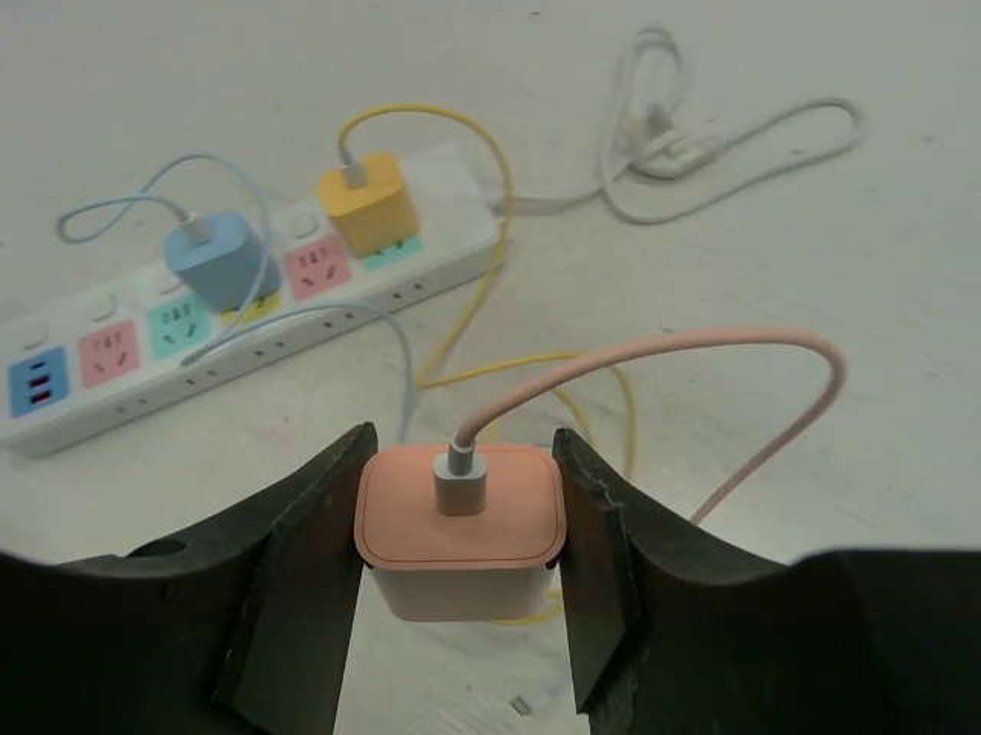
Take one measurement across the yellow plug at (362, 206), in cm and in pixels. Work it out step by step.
Real size ≈ 4.0 cm
Edges: (332, 220), (406, 188)
Apparent size = √((406 − 332)² + (220 − 188)²) = 81 px
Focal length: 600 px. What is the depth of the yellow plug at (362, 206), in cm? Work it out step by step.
Distance = focal length × real size ÷ apparent size = 600 × 4.0 ÷ 81 = 29.6 cm
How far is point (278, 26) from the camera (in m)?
0.46
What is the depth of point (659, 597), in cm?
6.1
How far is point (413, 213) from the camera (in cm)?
32.1
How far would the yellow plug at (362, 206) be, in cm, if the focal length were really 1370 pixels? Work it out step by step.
Distance = focal length × real size ÷ apparent size = 1370 × 4.0 ÷ 81 = 67.7 cm
